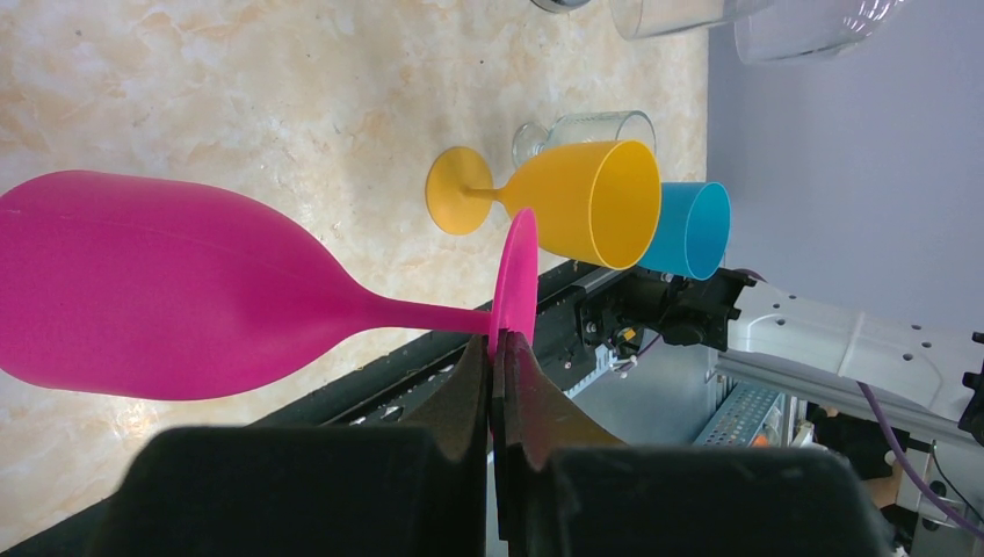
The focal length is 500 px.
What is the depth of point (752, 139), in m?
0.767
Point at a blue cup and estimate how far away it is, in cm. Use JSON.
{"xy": [702, 229], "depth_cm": 43.9}
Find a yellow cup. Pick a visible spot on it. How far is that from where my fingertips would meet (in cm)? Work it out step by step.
Where the fingertips would meet: at (500, 344), depth ≈ 14.9 cm
Yellow cup: at (588, 186), depth ≈ 29.2 cm
Ahead = object depth - fingertip depth = 29.2 - 14.9 = 14.3 cm
Right of the fingertips ≈ 5.2 cm
Down from the fingertips ≈ -7.3 cm
Straight-line distance = √(ahead² + right² + down²) = √(14.3² + 5.2² + (-7.3)²) = 16.9 cm
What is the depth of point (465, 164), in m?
0.431
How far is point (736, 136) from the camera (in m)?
0.772
